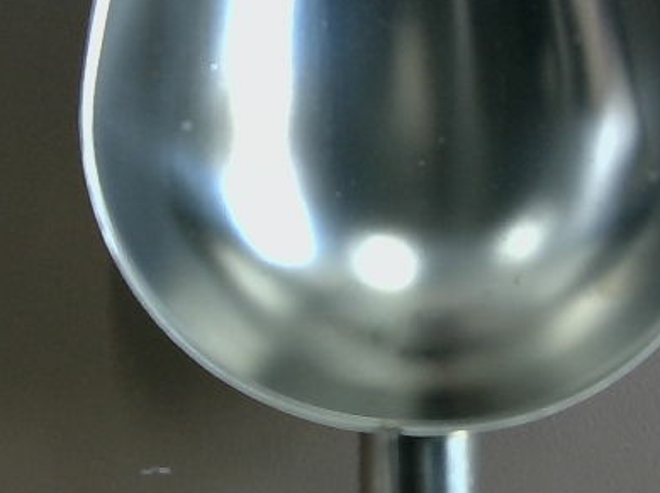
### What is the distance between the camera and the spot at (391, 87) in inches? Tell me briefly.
Maybe 6 inches.

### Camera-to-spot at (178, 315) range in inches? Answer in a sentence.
It's about 5 inches away.

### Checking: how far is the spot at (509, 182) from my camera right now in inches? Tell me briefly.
About 6 inches from the camera.

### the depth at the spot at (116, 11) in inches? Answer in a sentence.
That's 6 inches.

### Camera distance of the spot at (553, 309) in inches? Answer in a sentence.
I'd say 5 inches.

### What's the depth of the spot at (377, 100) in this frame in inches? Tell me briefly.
Depth: 6 inches.

